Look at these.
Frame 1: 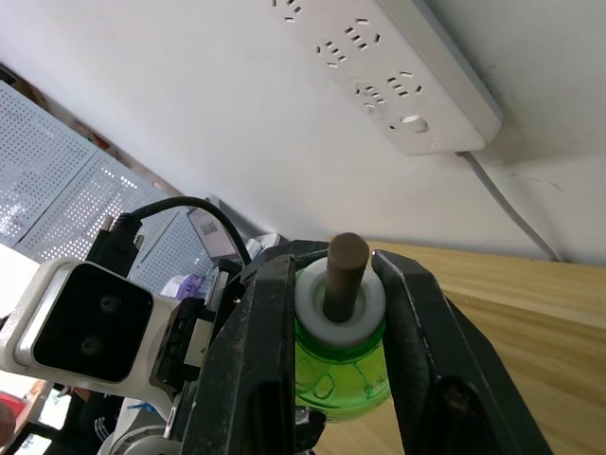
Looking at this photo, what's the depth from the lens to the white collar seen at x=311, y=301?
Around 0.085 metres.
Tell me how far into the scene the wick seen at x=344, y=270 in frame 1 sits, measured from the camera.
Around 0.070 metres.
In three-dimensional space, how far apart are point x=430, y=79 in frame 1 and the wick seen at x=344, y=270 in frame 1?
Around 0.205 metres.
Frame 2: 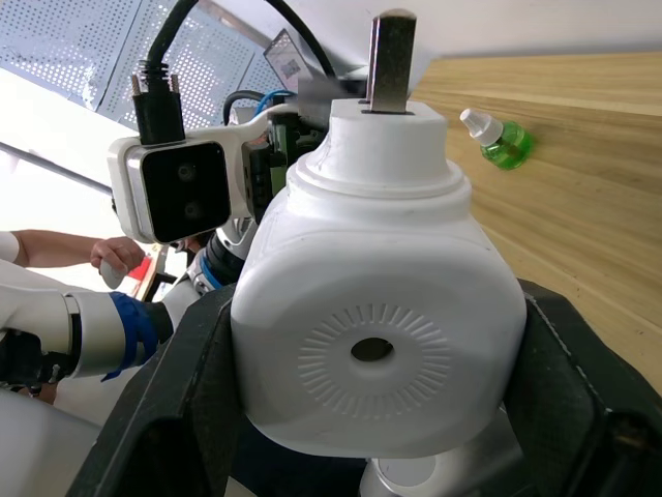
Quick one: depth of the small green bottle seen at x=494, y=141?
Around 0.407 metres.
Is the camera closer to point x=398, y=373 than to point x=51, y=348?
Yes.
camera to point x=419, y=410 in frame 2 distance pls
Around 0.085 metres.
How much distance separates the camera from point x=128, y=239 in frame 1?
Around 0.190 metres.
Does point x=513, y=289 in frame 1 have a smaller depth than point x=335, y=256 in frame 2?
No.
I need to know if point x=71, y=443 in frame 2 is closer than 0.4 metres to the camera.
Yes.
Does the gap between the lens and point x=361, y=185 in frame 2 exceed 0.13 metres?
No.
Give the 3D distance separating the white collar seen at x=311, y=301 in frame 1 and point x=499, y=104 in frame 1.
Around 0.233 metres.
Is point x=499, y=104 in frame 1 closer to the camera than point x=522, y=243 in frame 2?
Yes.
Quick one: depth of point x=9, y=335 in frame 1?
Around 0.142 metres.
